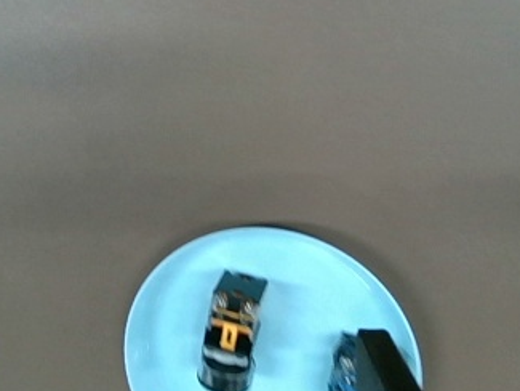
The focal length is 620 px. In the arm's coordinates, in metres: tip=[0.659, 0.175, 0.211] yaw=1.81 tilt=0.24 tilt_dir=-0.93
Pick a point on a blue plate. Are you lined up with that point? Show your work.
Blue plate: pixel (181, 361)
Spot straight below the gripper: (280, 147)
Error right in the picture ~ -0.064 m
Error up in the picture ~ -0.144 m
Picture right, in the arm's axes = (cos(yaw), sin(yaw)) = (cos(1.81), sin(1.81)) = (-0.237, 0.972)
Picture up, in the arm's axes = (-sin(yaw), cos(yaw)) = (-0.972, -0.237)
Move = error right * picture right + error up * picture up = -0.064 * (-0.237, 0.972) + (-0.144) * (-0.972, -0.237) = (0.155, -0.028) m
New position = tip + move = (0.659, 0.175) + (0.155, -0.028) = (0.814, 0.147) m
Distance to move = sqrt(0.155**2 + (-0.028)**2) = 0.158 m
Lined up (within 0.02 m)? 0.158 >= 0.02, so no
